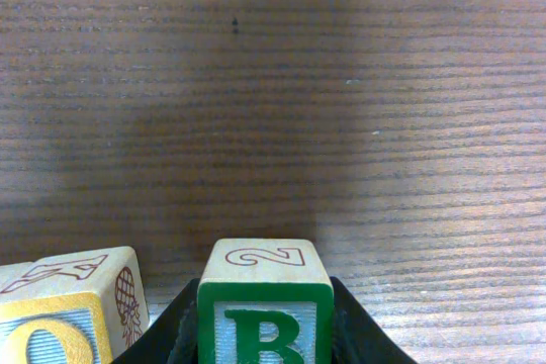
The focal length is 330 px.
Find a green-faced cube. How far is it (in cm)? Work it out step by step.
Pixel: (265, 287)
Edge pixels: (198, 301), (333, 301)
Size in pixels = 333 − 198 = 135 px
True size ≈ 2.9 cm
Distance from the camera = focal length × true size / size in pixels = 330 × 2.9 / 135 = 7.1 cm
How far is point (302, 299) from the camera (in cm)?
7.1
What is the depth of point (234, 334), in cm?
7.2
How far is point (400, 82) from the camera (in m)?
0.102
